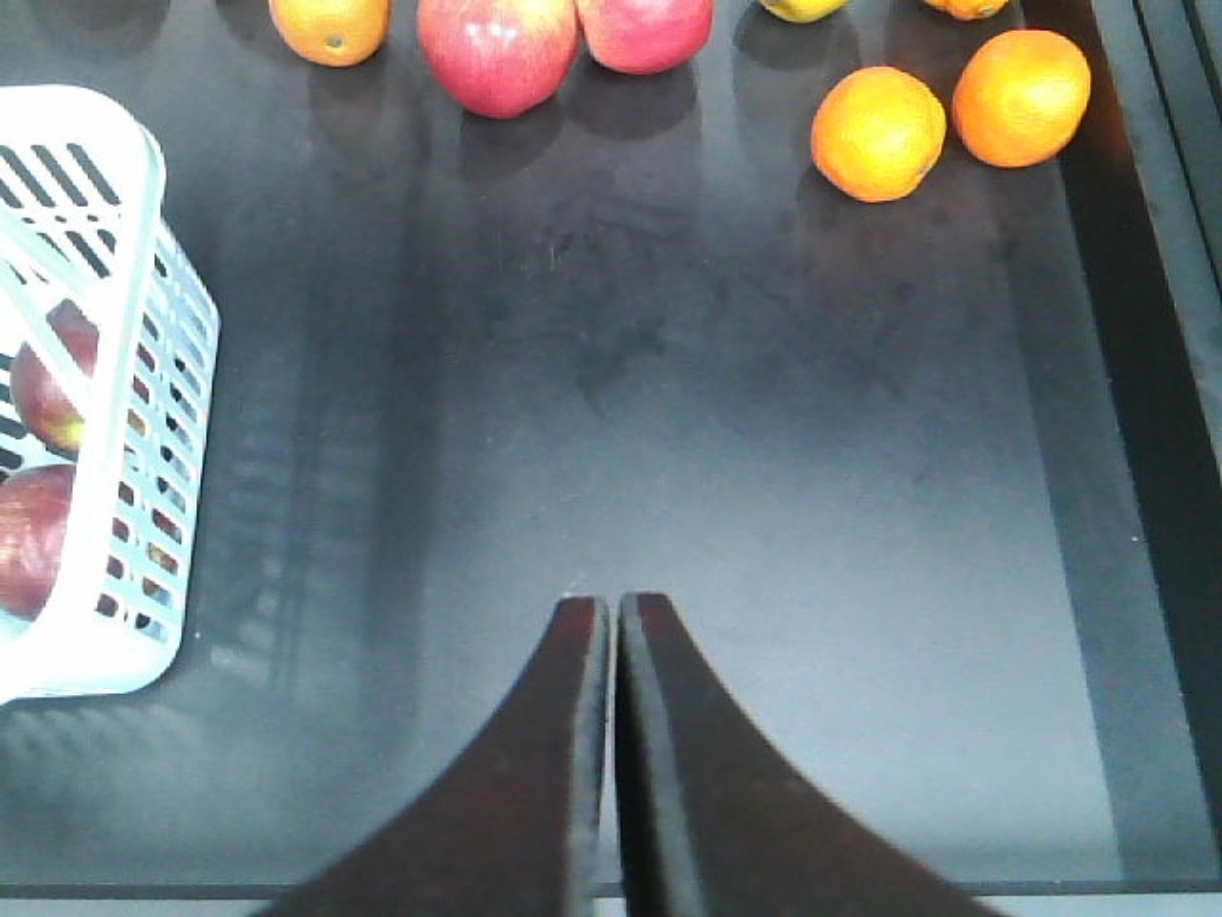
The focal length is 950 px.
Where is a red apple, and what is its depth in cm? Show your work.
Location: (503, 56)
Edge pixels: (426, 59), (573, 59)
Size in pixels = 573 - 426 = 147 px
True size ≈ 8.7 cm
Depth = focal length * true size / size in pixels = 950 * 8.7 / 147 = 56.2 cm
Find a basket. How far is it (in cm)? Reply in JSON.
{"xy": [86, 239], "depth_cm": 49.4}
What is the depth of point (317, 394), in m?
0.535
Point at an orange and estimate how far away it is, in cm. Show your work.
Location: (1020, 100)
Edge pixels: (961, 77), (1080, 117)
Size in pixels = sqrt((1080 - 961)^2 + (117 - 77)^2) = 126 px
True size ≈ 6.9 cm
Depth = focal length * true size / size in pixels = 950 * 6.9 / 126 = 52.0 cm
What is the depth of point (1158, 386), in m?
0.493
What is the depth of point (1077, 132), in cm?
55.9
